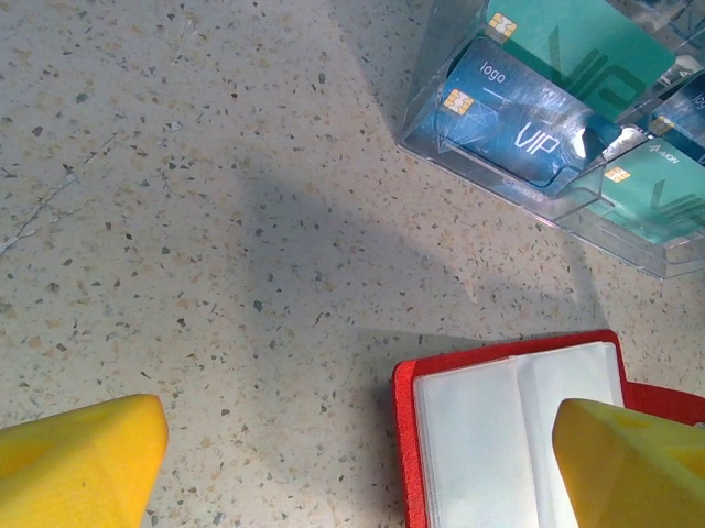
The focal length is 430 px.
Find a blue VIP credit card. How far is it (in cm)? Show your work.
Pixel: (502, 114)
Endpoints: (493, 163), (549, 82)
Size in the image = sqrt((549 - 493)^2 + (163 - 82)^2) = 98 px
Physical size: about 4.1 cm
Distance = focal length * physical size / size in the image = 430 * 4.1 / 98 = 18.0 cm
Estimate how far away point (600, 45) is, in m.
0.177
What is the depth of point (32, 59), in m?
0.147
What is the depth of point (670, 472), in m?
0.062
